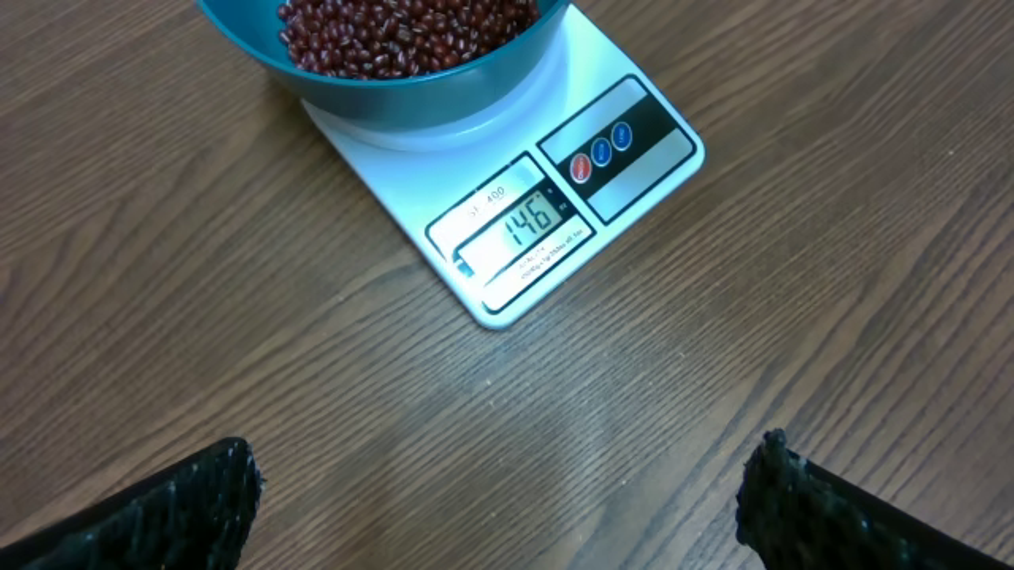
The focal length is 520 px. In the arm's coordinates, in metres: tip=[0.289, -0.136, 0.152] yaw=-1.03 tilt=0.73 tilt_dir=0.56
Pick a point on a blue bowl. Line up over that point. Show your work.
Blue bowl: at (431, 100)
Spot straight below the gripper: (511, 445)
Error right in the image ≈ -0.031 m
Error up in the image ≈ 0.131 m
Image right, in the arm's axes = (cos(yaw), sin(yaw)) = (cos(-1.03), sin(-1.03)) = (0.515, -0.857)
Image up, in the arm's axes = (-sin(yaw), cos(yaw)) = (0.857, 0.515)
Move = error right × image right + error up × image up = -0.031 × (0.515, -0.857) + 0.131 × (0.857, 0.515) = (0.096, 0.094) m
Target = tip + move = (0.289, -0.136) + (0.096, 0.094) = (0.385, -0.042) m
Length of the move = √(0.096² + 0.094²) = 0.134 m
Already lined up (within 0.02 m)? 0.134 ≥ 0.02, so no
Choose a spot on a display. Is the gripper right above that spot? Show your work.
Display: at (526, 222)
Spot straight below the gripper: (511, 445)
Error right in the image ≈ 0.007 m
Error up in the image ≈ 0.108 m
Image right, in the arm's axes = (cos(yaw), sin(yaw)) = (cos(-1.03), sin(-1.03)) = (0.515, -0.857)
Image up, in the arm's axes = (-sin(yaw), cos(yaw)) = (0.857, 0.515)
Move = error right × image right + error up × image up = 0.007 × (0.515, -0.857) + 0.108 × (0.857, 0.515) = (0.096, 0.050) m
Target = tip + move = (0.289, -0.136) + (0.096, 0.050) = (0.385, -0.086) m
Length of the move = √(0.096² + 0.050²) = 0.108 m
Lined up (within 0.02 m)? 0.108 ≥ 0.02, so no
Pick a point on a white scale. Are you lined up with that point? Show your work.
White scale: at (512, 187)
Spot straight below the gripper: (511, 445)
Error right in the image ≈ 0.000 m
Error up in the image ≈ 0.125 m
Image right, in the arm's axes = (cos(yaw), sin(yaw)) = (cos(-1.03), sin(-1.03)) = (0.515, -0.857)
Image up, in the arm's axes = (-sin(yaw), cos(yaw)) = (0.857, 0.515)
Move = error right × image right + error up × image up = 0.000 × (0.515, -0.857) + 0.125 × (0.857, 0.515) = (0.107, 0.064) m
Target = tip + move = (0.289, -0.136) + (0.107, 0.064) = (0.396, -0.072) m
Length of the move = √(0.107² + 0.064²) = 0.125 m
Lined up (within 0.02 m)? 0.125 ≥ 0.02, so no
